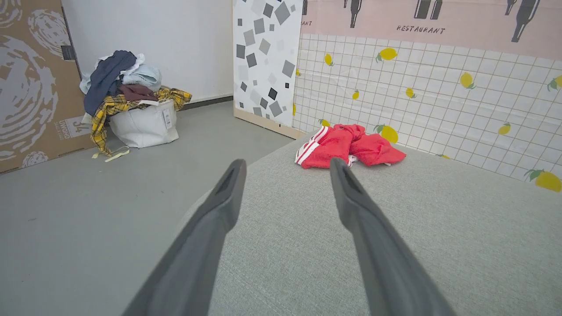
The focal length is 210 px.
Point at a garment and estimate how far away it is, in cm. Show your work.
Pixel: (121, 60)
Edge pixels: (87, 112), (123, 51)
Span in pixels = sqrt((123 - 87)^2 + (112 - 51)^2) = 71 px
Physical span: about 35.6 cm
Depth = focal length * physical span / span in pixels = 210 * 35.6 / 71 = 105.3 cm
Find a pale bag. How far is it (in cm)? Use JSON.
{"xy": [143, 126], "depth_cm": 115.3}
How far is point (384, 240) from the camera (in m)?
0.066
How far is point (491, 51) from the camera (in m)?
0.724
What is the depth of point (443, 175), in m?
0.411
